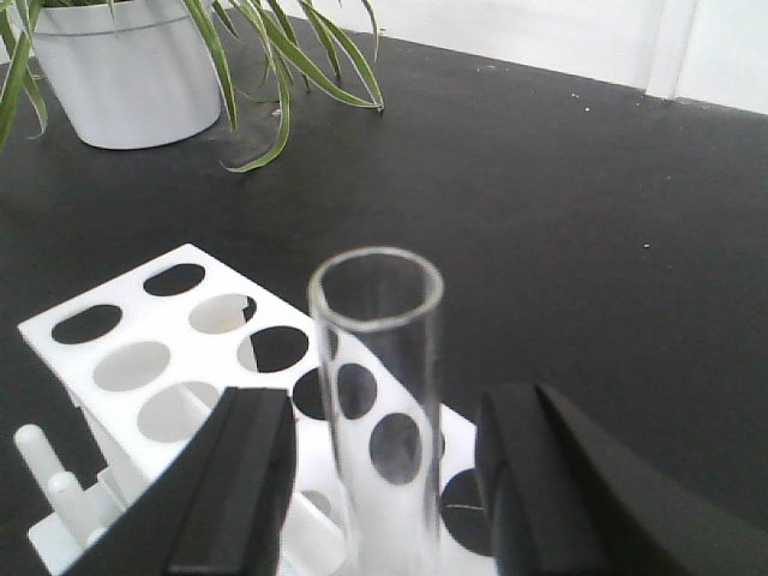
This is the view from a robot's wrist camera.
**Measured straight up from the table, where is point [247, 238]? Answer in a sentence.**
It's 0.0 centimeters up.

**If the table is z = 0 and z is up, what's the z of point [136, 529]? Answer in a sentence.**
Its height is 16.0 centimeters.

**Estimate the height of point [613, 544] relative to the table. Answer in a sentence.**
It's 16.0 centimeters up.

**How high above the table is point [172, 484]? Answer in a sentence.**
Its height is 15.6 centimeters.

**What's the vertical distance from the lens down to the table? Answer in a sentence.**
The camera is at 23.1 centimeters.

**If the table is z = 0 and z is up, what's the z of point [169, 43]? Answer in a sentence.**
It's 9.2 centimeters up.

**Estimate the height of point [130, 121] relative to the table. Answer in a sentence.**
It's 3.0 centimeters up.

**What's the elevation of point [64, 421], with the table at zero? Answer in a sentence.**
It's 0.0 centimeters up.

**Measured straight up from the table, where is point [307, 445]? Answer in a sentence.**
It's 9.5 centimeters up.

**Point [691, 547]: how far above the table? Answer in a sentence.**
It's 16.7 centimeters up.

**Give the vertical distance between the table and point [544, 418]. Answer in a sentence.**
Its height is 14.9 centimeters.

